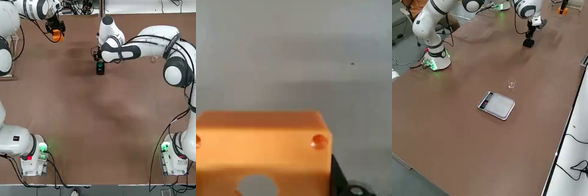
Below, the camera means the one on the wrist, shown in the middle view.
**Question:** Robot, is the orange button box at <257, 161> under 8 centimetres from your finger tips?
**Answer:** Yes

